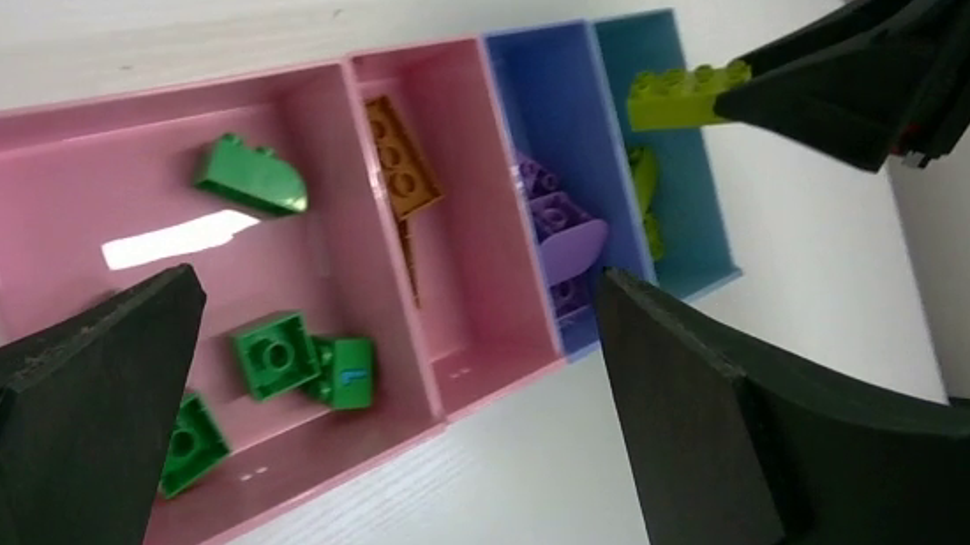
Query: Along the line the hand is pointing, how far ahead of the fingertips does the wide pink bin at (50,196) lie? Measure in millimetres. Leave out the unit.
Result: 106
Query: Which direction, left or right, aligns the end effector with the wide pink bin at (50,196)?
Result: left
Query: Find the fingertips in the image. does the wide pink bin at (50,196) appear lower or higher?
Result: higher
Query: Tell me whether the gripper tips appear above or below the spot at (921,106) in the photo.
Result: below
